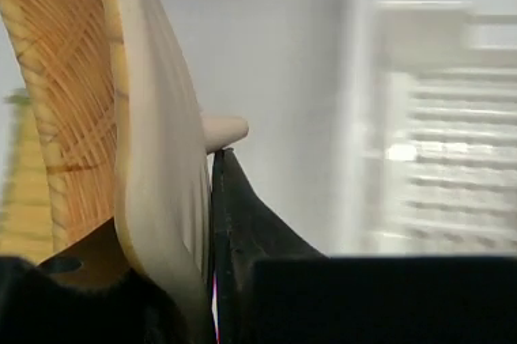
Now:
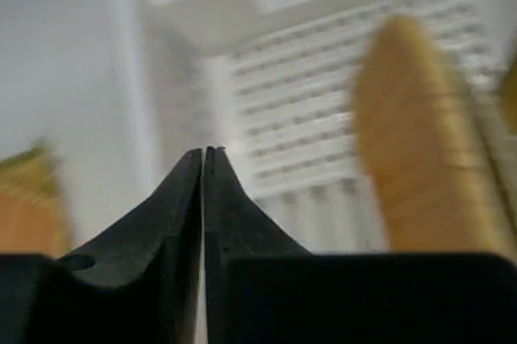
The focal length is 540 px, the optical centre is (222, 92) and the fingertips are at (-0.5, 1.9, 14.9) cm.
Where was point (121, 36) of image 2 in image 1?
[354, 30]
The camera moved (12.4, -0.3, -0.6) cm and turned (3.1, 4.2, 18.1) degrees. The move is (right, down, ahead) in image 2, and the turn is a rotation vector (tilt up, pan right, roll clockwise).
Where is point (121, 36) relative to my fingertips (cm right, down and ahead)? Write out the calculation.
Match in image 1: (354, 30)
Lens distortion: small
With the camera's turn undone = (354, 30) rotated by (-3.1, -4.2, -18.1) degrees = (292, 29)
Disparity in x = 292 - 121 = 171 px
Pixels from centre = 292 - 222 = 70 px
Depth = (focal length * move right - pixels from centre * move ahead) / disparity = (540 * 12.4 - 70 * (-0.6)) / 171 = (6696 - (-42)) / 171 = 6738 / 171 = 39.4 cm
Right of the camera = (x - centre x) * depth / focal length = (121 - 222) * 39.4 / 540 = -7.4 cm
Down from the camera = (y - centre y) * depth / focal length = (36 - 92) * 39.4 / 540 = -4.1 cm
From the fingertips = (right, down, depth) - fingertips = (-7.4, -4.1, 39.4) - (-0.5, 1.9, 14.9) = (-6.9, -6.0, 24.5) cm
Between the fingers? no
